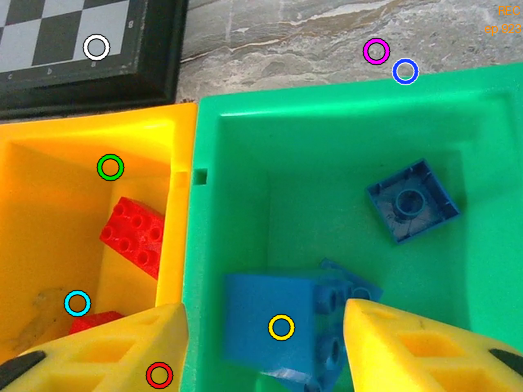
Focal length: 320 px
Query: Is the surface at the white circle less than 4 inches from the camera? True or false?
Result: False
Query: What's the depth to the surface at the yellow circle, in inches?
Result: 4.5
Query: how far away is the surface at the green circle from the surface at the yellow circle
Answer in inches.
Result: 5.9
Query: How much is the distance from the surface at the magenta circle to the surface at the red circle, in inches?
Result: 8.0
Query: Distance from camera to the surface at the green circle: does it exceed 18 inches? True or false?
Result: False
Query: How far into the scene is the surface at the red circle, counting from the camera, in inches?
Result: 2.8
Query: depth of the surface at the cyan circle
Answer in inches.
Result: 8.0
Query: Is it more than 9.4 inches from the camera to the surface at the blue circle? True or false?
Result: False
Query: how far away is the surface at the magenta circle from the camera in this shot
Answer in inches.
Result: 7.7
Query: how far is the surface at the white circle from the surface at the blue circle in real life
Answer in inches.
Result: 7.9
